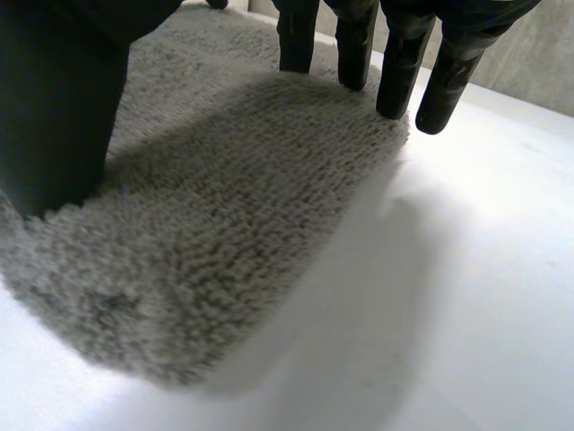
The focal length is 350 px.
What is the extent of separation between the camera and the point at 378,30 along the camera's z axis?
2.084ft

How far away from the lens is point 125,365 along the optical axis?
0.394ft

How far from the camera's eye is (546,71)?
1.598ft

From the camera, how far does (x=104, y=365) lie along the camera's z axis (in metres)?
0.120

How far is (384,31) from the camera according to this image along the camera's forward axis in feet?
2.064

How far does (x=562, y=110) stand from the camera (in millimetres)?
487

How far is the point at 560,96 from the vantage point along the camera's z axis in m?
0.485

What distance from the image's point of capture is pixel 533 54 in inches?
19.37

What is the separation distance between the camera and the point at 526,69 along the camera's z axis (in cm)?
50.2
